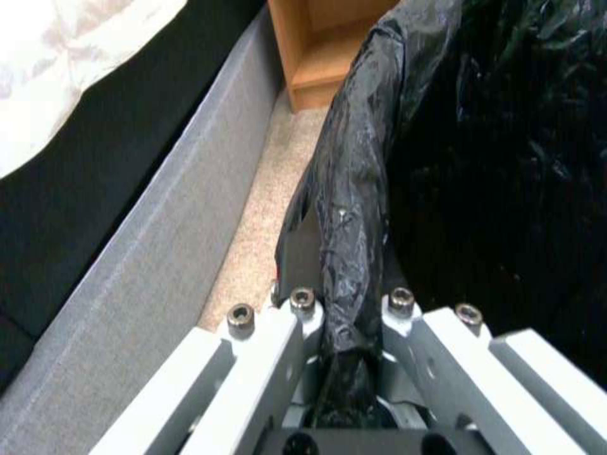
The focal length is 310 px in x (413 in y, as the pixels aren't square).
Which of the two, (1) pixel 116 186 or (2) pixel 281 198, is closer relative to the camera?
(1) pixel 116 186

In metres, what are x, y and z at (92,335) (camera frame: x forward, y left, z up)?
(0.365, 0.253, -0.098)

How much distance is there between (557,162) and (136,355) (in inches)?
18.75

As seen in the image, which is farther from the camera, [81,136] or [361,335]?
[81,136]

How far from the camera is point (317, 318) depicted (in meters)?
0.092

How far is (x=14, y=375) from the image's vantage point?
319 mm

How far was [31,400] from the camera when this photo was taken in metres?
0.311

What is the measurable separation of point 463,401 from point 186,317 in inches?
19.88

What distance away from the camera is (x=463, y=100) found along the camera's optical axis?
16.4 cm

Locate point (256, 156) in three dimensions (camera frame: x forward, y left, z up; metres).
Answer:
(0.763, 0.117, 0.131)

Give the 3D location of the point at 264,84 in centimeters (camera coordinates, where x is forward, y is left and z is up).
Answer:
(84.3, 10.7, 29.2)

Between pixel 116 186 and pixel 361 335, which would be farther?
pixel 116 186

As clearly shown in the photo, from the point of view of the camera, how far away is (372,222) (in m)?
0.098

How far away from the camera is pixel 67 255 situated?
367 millimetres

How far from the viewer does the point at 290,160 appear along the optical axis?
0.768m

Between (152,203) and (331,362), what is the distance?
0.449 metres

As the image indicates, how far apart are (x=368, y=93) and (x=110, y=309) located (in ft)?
1.314

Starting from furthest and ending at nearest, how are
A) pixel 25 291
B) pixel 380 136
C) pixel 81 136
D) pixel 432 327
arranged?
pixel 81 136, pixel 25 291, pixel 380 136, pixel 432 327

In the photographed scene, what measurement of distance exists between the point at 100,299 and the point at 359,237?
0.394 meters

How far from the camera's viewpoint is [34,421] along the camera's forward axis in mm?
312

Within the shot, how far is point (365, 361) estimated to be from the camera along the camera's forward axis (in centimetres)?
8.6

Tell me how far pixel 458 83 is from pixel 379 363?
0.404 feet

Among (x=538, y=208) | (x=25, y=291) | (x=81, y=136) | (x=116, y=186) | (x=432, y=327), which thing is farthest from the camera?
(x=116, y=186)
